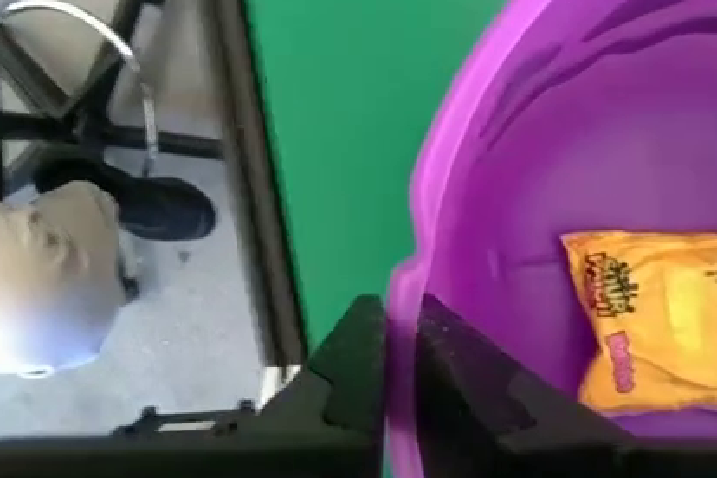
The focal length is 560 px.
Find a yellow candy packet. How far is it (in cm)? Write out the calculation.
Pixel: (684, 305)
Endpoints: (690, 406), (693, 234)
Span in pixels = sqrt((693 - 690)^2 + (406 - 234)^2) = 172 px
Actual span ≈ 4.9 cm
Depth = focal length * actual span / span in pixels = 560 * 4.9 / 172 = 16.0 cm
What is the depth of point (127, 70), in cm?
103.0
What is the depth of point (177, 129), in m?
1.04
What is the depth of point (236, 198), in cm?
25.1
